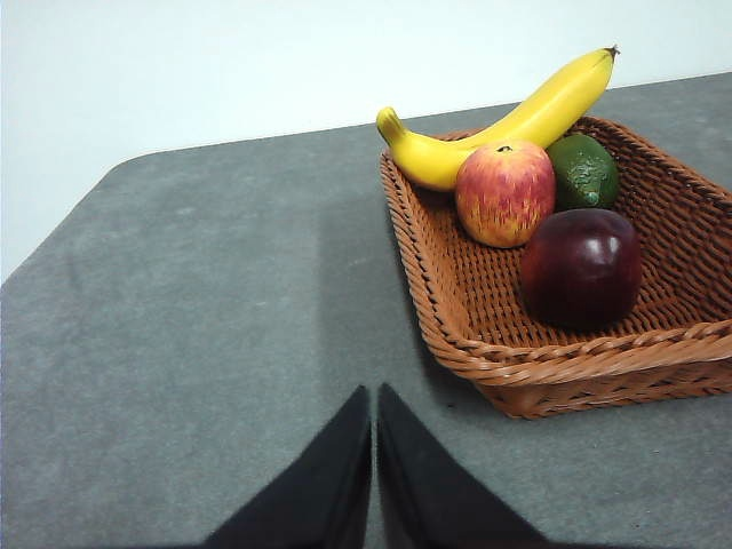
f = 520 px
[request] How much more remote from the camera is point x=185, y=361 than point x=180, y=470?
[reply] 69 millimetres.
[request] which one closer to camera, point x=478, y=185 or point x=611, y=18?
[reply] Point x=478, y=185.
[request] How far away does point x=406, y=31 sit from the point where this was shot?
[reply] 654 millimetres.
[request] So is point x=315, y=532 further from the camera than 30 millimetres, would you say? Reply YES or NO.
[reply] YES.
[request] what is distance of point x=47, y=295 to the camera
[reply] 408 millimetres.
